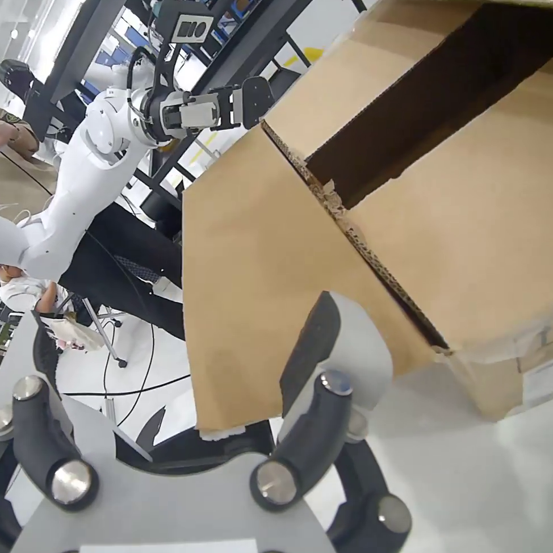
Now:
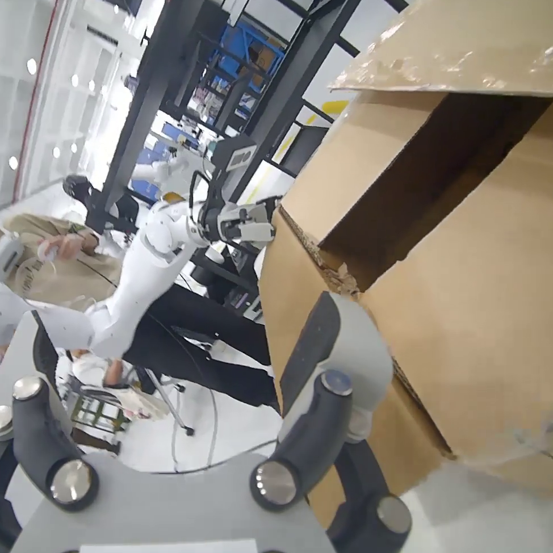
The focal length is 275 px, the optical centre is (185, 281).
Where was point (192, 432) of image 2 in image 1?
[125, 364]
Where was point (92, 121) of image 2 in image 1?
[41, 4]
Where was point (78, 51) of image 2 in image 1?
out of view
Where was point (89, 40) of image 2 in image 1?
out of view
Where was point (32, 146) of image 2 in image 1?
out of view
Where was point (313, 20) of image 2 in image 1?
out of view
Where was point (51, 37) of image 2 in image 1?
out of view
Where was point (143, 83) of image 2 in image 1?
out of view
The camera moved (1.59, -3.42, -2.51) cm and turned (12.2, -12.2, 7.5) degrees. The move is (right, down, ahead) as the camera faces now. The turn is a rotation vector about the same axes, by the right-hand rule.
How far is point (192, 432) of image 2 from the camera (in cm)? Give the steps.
In image 1: (125, 364)
Lens distortion: small
Corrected for the turn = (125, 364) rotated by (-12.2, 12.2, -7.5) degrees = (198, 435)
Shift in x = 198 - 192 = 6 px, too small to triangulate
Estimated depth ≈ 163.4 cm
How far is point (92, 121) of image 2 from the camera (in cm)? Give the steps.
In image 1: (41, 4)
Lens distortion: too large to triangulate
Estimated depth ≈ 498.2 cm
